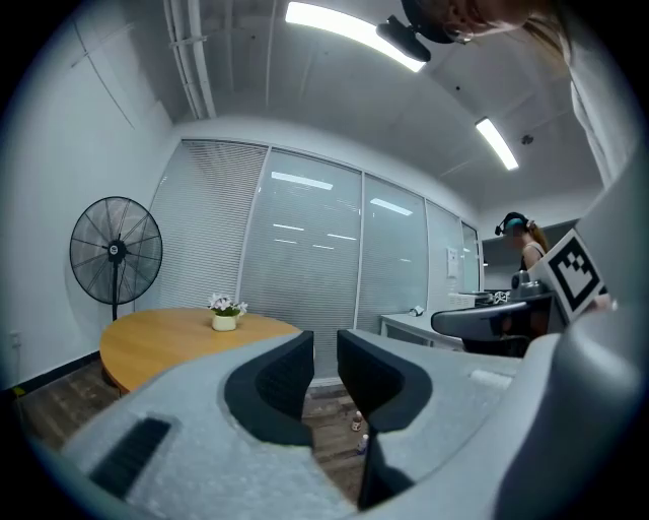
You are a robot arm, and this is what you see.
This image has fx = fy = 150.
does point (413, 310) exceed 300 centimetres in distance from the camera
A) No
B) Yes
A

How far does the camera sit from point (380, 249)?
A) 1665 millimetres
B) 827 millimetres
A

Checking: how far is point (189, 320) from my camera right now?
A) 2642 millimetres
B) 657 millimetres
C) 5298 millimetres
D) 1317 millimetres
B

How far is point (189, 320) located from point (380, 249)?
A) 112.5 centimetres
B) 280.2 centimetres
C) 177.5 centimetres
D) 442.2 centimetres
C

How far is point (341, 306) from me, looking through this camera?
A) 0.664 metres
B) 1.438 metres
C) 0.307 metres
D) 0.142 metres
B

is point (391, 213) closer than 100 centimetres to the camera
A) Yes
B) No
B

